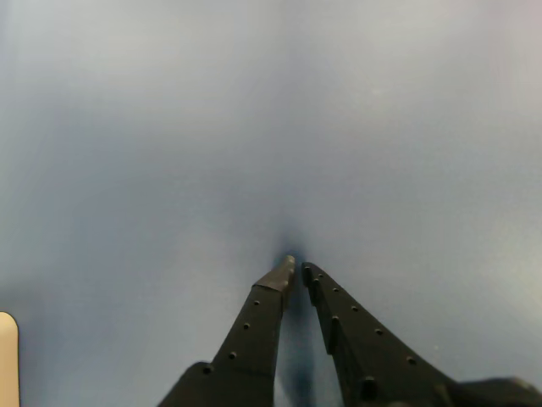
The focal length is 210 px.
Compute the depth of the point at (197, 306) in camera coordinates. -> 4.8 inches
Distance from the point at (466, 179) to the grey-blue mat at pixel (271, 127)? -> 4.5 inches
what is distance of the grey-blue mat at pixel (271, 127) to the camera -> 5.0 inches
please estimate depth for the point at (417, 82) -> 4.8 inches
